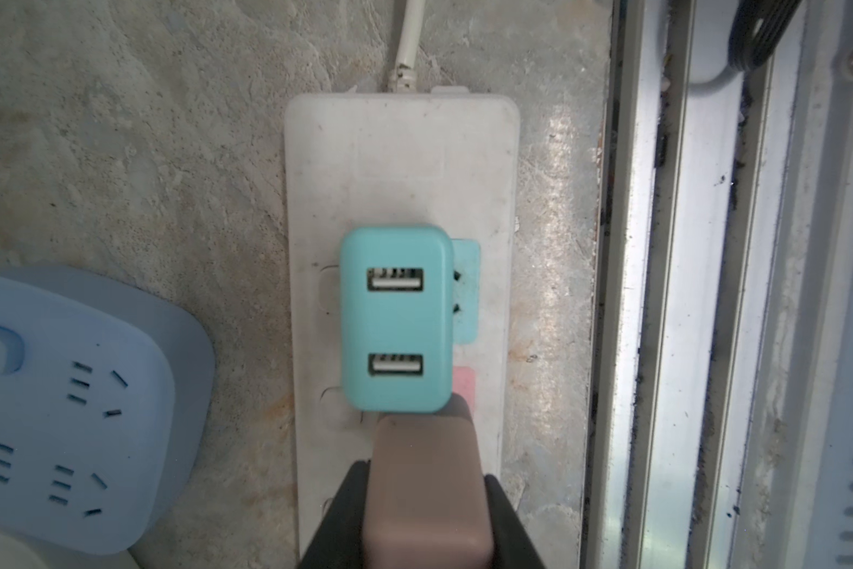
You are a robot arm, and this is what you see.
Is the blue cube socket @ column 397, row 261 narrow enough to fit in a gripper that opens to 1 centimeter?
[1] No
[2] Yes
1

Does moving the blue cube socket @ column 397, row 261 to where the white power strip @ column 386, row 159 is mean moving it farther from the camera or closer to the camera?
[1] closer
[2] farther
2

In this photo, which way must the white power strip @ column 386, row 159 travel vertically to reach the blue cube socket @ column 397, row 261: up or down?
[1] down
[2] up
1

